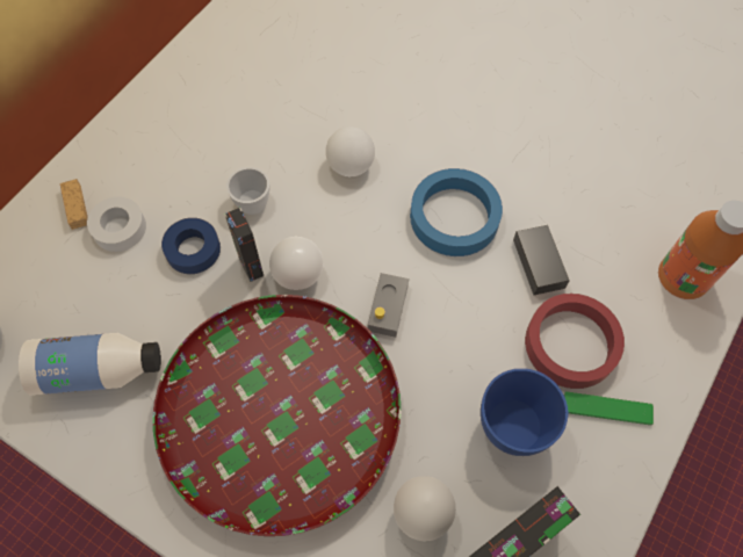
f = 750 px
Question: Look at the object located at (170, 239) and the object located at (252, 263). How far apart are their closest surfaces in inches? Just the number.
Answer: 0.8

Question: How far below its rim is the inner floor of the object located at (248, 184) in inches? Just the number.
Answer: 1.3

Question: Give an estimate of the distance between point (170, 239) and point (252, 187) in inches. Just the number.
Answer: 4.4

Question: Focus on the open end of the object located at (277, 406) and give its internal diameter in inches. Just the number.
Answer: 9.3

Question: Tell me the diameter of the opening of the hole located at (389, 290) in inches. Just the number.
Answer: 0.6

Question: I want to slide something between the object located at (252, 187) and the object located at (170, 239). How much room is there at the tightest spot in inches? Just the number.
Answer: 1.4

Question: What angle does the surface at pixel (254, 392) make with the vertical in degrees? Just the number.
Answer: 90

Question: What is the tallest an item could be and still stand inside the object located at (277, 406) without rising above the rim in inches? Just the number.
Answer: 0.8

